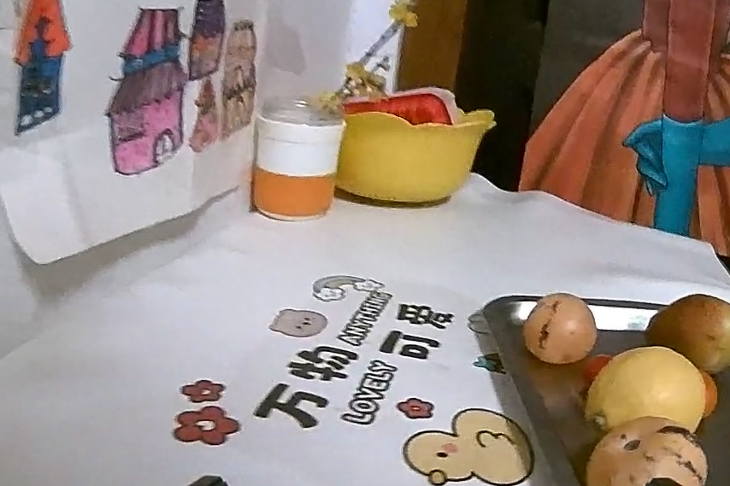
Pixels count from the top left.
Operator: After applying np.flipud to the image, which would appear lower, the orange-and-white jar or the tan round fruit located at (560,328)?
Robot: the orange-and-white jar
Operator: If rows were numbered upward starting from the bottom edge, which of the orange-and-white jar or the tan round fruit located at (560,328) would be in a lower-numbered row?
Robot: the tan round fruit
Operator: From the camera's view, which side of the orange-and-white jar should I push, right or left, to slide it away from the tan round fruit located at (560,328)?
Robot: right
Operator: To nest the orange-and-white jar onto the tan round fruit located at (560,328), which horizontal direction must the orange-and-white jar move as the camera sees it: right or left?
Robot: right
